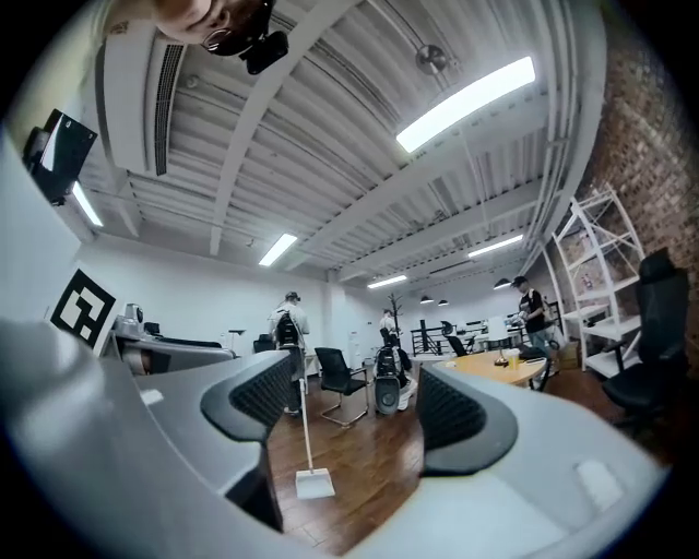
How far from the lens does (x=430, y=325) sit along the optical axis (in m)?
5.088

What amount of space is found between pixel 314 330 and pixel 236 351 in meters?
1.897

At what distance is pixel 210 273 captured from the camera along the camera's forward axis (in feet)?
8.756

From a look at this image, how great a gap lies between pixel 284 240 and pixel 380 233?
73.70 inches

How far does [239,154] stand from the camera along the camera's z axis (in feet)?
3.720

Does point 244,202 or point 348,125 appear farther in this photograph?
point 244,202

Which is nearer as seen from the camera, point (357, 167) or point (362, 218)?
point (357, 167)

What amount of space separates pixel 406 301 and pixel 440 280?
4.776ft

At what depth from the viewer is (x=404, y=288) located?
18.734ft

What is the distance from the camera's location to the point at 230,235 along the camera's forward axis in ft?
8.993

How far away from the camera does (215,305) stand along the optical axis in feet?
8.618

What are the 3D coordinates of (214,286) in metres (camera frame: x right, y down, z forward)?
(-2.666, 0.245, 2.683)

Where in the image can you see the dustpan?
(314,484)

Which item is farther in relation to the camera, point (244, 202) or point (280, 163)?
point (244, 202)

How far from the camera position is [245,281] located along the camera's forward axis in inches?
124.47

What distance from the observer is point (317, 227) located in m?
2.860

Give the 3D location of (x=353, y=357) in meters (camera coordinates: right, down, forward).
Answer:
(0.066, 2.400, 4.436)

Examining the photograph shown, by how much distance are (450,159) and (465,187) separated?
38.39 inches
